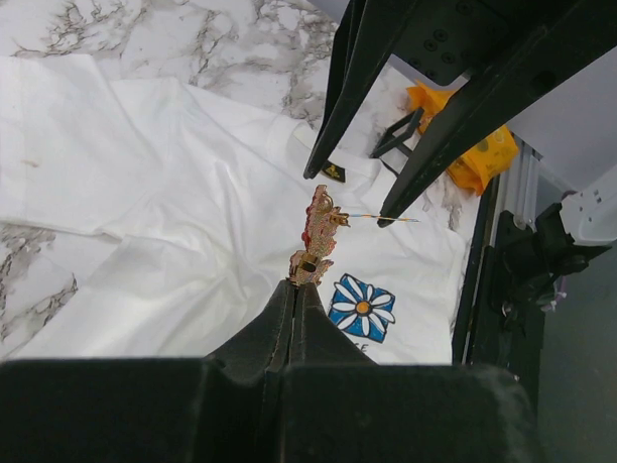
Point to a brooch. Answer in JSON.
Answer: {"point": [317, 228]}
As seen in the photo, which lies farther from the camera: the point at (388, 333) or the point at (268, 40)? Answer in JSON.
Answer: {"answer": "point at (268, 40)"}
